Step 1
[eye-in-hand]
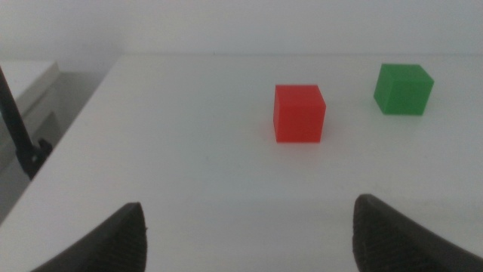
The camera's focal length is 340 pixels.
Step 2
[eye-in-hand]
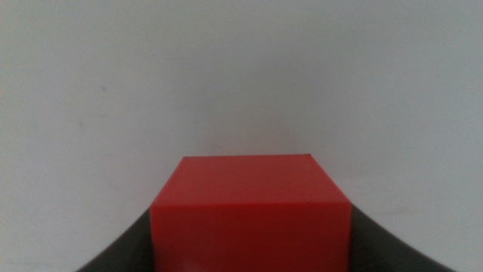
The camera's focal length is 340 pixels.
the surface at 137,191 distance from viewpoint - 147 millimetres
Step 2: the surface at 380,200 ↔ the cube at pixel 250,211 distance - 94 millimetres
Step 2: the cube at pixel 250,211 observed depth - 85 millimetres
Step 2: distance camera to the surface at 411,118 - 153 millimetres
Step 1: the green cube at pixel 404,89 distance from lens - 427 millimetres
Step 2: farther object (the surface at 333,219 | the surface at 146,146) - the surface at 146,146
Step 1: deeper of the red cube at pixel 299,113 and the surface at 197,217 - the red cube at pixel 299,113
